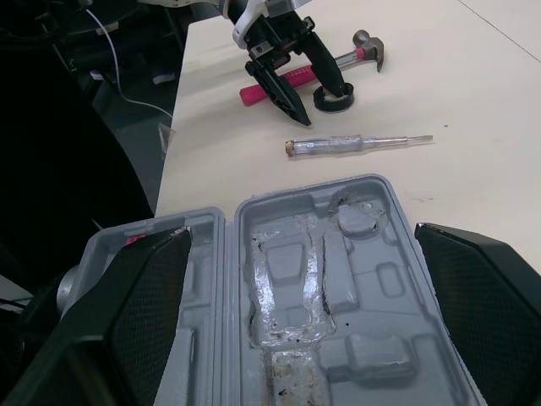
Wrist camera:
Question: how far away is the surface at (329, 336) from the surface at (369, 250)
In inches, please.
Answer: Approximately 2.5 in

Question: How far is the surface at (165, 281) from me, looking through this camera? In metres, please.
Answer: Approximately 0.079 m

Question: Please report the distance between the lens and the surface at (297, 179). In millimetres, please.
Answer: Approximately 293 mm

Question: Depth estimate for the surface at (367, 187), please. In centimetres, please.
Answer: Approximately 25.2 cm

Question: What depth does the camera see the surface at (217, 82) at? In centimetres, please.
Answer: Approximately 44.6 cm

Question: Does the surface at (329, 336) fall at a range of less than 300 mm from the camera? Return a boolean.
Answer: True

